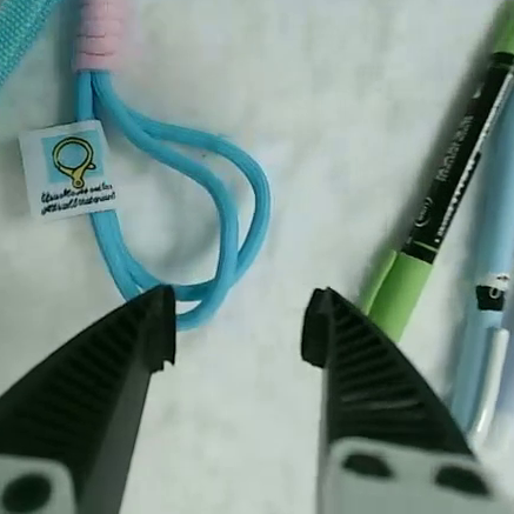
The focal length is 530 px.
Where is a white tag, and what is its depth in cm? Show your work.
Location: (64, 158)
Edge pixels: (59, 125), (75, 215)
Apparent size = sqrt((75 - 59)**2 + (215 - 125)**2) = 91 px
Real size ~ 2.9 cm
Depth = focal length * real size / apparent size = 530 * 2.9 / 91 = 16.9 cm
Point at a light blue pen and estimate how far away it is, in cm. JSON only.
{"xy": [511, 144], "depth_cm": 18.6}
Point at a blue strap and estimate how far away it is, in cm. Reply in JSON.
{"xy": [145, 132], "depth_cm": 17.2}
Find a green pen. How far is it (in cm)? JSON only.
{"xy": [391, 296], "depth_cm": 18.8}
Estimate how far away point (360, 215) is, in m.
0.189
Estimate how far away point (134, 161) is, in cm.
17.7
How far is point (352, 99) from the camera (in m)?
0.184
